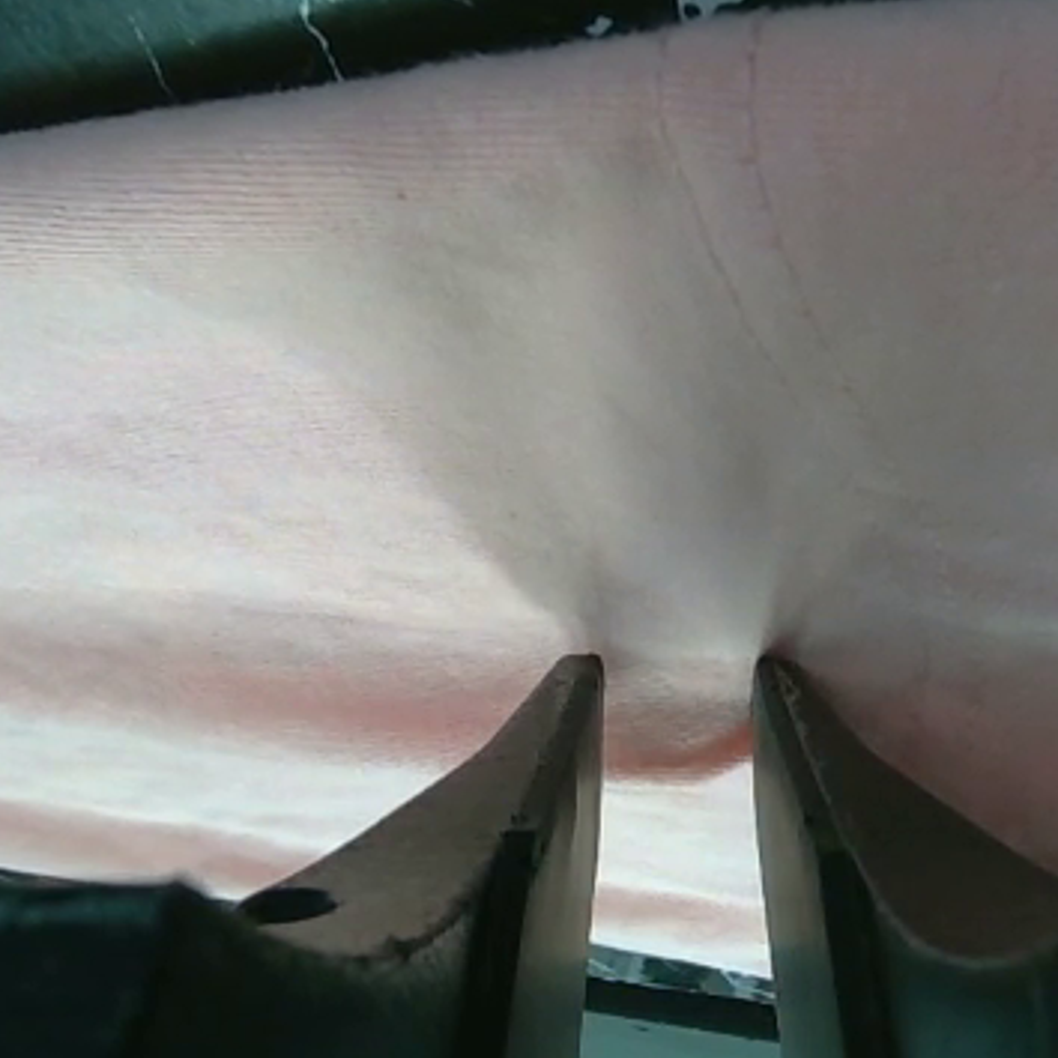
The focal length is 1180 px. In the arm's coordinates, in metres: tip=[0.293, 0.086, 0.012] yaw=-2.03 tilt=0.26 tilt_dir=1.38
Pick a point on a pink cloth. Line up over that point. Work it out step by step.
Pink cloth: pixel (186, 458)
Where the gripper would land: (681, 655)
Gap right in the picture ≈ -0.059 m
Gap up in the picture ≈ 0.025 m
Picture right, in the arm's axes = (cos(yaw), sin(yaw)) = (cos(-2.03), sin(-2.03)) = (-0.443, -0.896)
Picture up, in the arm's axes = (-sin(yaw), cos(yaw)) = (0.896, -0.443)
Move = gap right · picture right + gap up · picture up = -0.059 · (-0.443, -0.896) + 0.025 · (0.896, -0.443) = (0.049, 0.042) m
Goal = tip + move = (0.293, 0.086) + (0.049, 0.042) = (0.342, 0.128) m
Distance to move = √(0.049² + 0.042²) = 0.065 m
Lined up already (within 0.02 m)? 0.065 ≥ 0.02, so no
